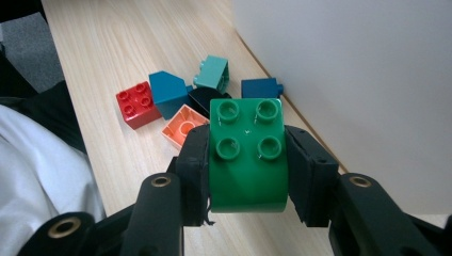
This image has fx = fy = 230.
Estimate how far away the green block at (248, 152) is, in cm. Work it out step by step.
True span ≈ 4.8 cm
Opposite edges: (248, 99), (248, 211)
Span in the image = 211 - 99 = 112 px
Distance = focal length · true span / span in the image = 230 · 4.8 / 112 = 9.9 cm
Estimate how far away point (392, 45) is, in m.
0.091
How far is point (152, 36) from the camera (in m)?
0.262
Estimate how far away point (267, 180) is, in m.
0.089
